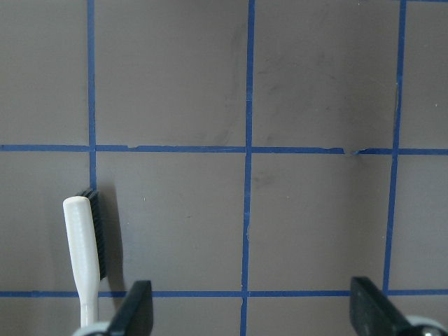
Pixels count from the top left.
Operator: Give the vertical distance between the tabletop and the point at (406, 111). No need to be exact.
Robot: 0 millimetres
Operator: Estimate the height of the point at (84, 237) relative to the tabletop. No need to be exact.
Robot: 56 millimetres
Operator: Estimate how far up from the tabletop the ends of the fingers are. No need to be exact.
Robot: 355 millimetres
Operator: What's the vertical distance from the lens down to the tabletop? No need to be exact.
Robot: 508 millimetres
